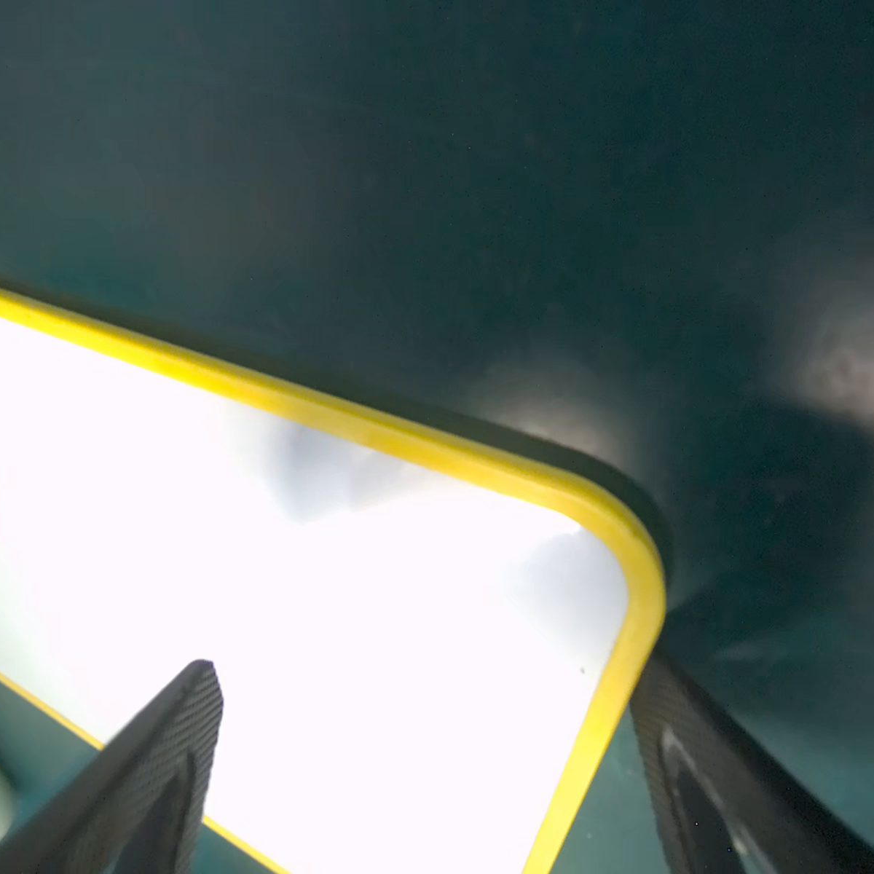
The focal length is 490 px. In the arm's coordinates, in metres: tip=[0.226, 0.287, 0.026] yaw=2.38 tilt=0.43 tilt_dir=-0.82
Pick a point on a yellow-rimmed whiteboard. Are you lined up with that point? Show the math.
Yellow-rimmed whiteboard: at (143, 508)
Going straight down, the gripper lands at: (445, 631)
Error right in the picture ≈ -0.089 m
Error up in the picture ≈ 0.006 m
Picture right, in the arm's axes = (cos(yaw), sin(yaw)) = (cos(2.38), sin(2.38)) = (-0.724, 0.690)
Picture up, in the arm's axes = (-sin(yaw), cos(yaw)) = (-0.690, -0.724)
Move = error right × picture right + error up × picture up = -0.089 × (-0.724, 0.690) + 0.006 × (-0.690, -0.724) = (0.060, -0.066) m
Goal = tip + move = (0.226, 0.287) + (0.060, -0.066) = (0.286, 0.221) m
Distance to move = √(0.060² + (-0.066)²) = 0.089 m
Lined up (within 0.02 m)? 0.089 ≥ 0.02, so no
